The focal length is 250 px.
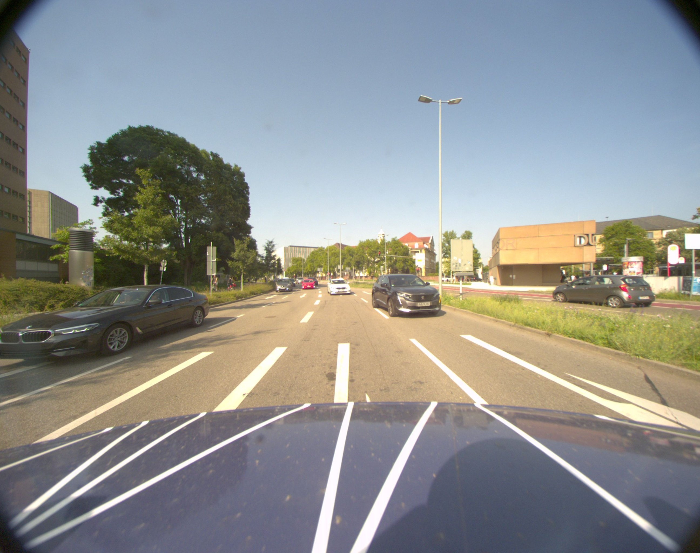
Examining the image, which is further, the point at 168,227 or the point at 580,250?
the point at 580,250

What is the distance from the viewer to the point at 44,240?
2110 cm

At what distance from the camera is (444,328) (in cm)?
752

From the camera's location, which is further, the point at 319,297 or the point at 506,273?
the point at 506,273

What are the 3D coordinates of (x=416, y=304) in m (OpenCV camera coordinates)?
(2.45, 0.94, 9.23)

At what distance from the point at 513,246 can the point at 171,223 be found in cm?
3443

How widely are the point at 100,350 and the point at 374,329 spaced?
6458 mm

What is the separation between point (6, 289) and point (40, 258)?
15.2 m

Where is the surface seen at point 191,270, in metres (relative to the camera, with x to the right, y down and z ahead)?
(-19.99, -1.06, 30.79)

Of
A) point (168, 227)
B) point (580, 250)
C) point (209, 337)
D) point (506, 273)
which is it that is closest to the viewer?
point (209, 337)

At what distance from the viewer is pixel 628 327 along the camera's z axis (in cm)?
614

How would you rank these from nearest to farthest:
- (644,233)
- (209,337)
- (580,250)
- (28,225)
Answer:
1. (209,337)
2. (580,250)
3. (28,225)
4. (644,233)

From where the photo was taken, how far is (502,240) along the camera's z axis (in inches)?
1227

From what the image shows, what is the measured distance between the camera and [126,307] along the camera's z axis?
7.07 meters

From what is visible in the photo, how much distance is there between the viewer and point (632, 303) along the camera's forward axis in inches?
402

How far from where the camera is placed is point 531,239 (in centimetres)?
2982

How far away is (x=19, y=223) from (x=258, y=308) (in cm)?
5129

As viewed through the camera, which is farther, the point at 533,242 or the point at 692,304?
the point at 533,242

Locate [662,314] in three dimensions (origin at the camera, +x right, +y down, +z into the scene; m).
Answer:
(12.28, 1.37, 9.71)

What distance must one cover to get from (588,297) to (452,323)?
29.1 ft

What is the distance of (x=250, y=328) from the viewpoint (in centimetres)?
861

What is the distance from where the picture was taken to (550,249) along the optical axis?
28991 mm

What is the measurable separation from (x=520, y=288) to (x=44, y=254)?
47422 mm
